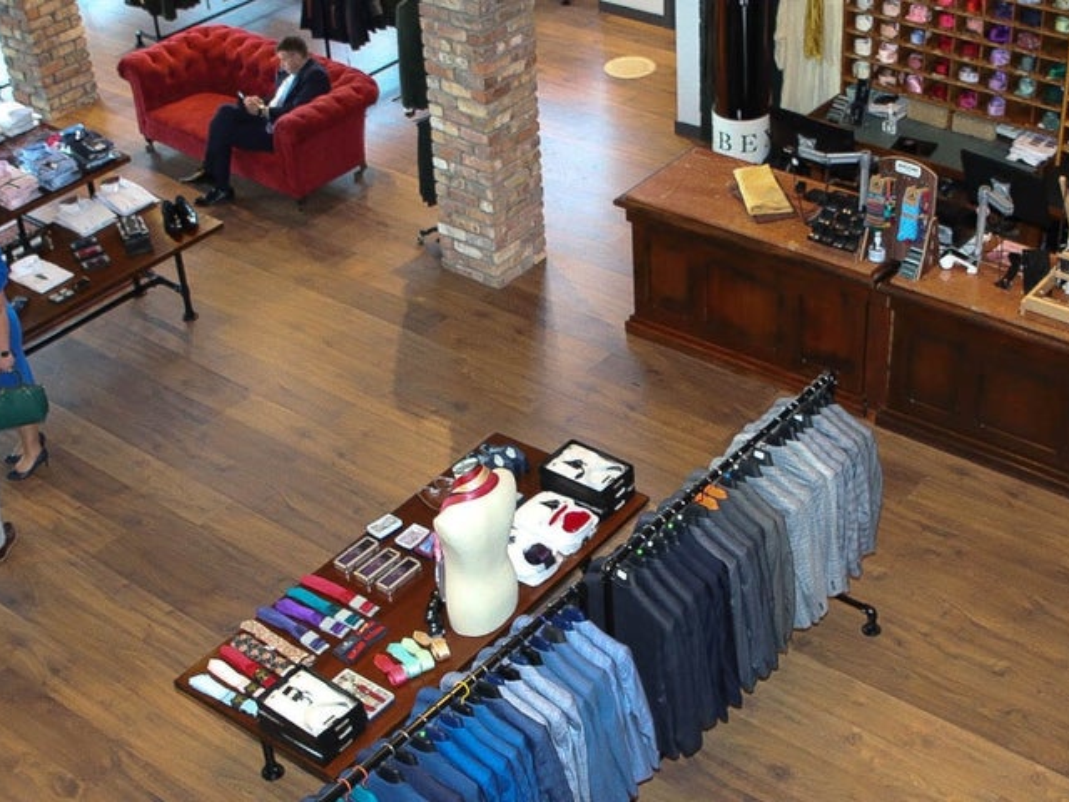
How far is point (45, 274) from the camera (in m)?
8.508
